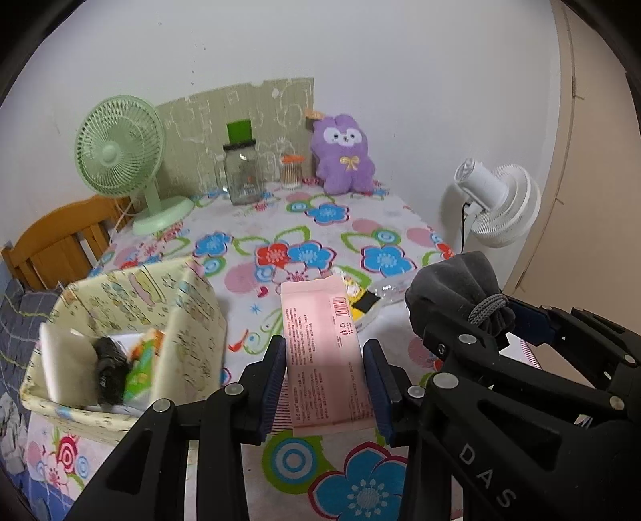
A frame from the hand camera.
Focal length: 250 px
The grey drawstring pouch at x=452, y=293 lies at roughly 0.109 m from the camera.
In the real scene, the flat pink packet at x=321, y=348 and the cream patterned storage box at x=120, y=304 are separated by 0.233 m, point to point.
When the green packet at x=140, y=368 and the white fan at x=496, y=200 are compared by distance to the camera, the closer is the green packet.
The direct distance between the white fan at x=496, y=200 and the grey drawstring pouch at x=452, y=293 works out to 0.677 m.
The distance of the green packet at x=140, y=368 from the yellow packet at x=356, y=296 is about 0.230 m.
